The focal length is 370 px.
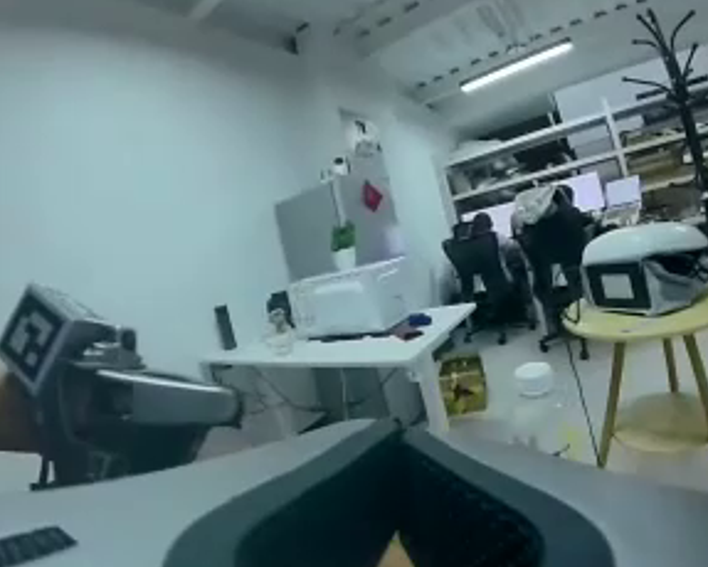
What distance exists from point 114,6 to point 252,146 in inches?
44.33

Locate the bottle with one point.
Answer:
(539, 398)

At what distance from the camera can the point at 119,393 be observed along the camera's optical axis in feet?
0.768

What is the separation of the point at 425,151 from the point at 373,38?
1502mm

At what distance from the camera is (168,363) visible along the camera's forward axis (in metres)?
1.671

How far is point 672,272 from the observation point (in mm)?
819

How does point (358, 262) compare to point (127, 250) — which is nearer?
point (127, 250)

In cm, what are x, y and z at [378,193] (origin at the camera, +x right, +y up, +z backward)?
(14.0, 53.3, -216.1)

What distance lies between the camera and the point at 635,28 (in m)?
2.741

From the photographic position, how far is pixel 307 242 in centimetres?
213.8

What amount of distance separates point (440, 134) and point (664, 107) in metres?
2.623

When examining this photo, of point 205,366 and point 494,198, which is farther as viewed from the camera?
point 494,198

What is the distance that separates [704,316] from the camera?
72.4 centimetres

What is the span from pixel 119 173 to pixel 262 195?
83.7cm

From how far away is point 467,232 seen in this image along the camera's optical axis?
125.11 inches

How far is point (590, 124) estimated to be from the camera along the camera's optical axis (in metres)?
3.181

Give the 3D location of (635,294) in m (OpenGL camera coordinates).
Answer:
(0.793, -0.050, -0.887)

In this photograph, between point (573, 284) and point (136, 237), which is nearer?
point (136, 237)
